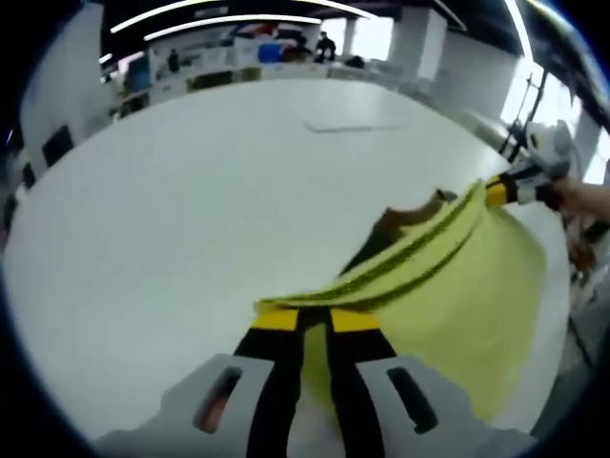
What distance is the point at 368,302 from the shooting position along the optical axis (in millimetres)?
120

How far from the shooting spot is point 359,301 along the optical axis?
0.12 meters

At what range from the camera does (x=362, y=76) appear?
196.2 centimetres

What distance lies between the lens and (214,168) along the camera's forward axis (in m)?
0.23

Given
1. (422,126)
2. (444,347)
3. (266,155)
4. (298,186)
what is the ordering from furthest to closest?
(422,126) > (266,155) > (298,186) > (444,347)

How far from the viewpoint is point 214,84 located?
2051 mm

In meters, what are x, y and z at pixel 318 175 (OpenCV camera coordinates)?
(0.007, -0.057, 0.231)

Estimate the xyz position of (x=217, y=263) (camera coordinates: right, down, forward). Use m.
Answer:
(-0.074, 0.031, 0.144)

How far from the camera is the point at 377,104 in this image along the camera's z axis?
0.53 m

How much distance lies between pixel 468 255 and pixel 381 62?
2.92 metres

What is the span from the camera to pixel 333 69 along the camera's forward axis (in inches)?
84.06

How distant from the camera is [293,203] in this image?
195 millimetres

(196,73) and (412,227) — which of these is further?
(196,73)

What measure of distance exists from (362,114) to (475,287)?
0.44 metres

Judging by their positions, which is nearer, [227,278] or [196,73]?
[227,278]

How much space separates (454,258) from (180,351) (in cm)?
23.2

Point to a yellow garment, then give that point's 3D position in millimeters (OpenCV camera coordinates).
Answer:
[467, 286], at (135, 54, 132)

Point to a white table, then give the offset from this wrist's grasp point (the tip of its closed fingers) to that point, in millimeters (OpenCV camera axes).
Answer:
[191,210], offset (-118, -64, 52)

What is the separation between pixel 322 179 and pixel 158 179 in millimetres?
213
